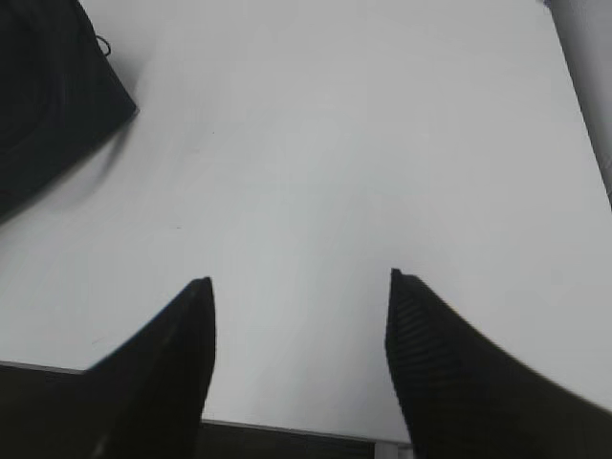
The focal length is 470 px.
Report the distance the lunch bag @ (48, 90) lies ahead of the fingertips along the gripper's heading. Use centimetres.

32.2 centimetres.

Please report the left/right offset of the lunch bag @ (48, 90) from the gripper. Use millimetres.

214 millimetres to the left.

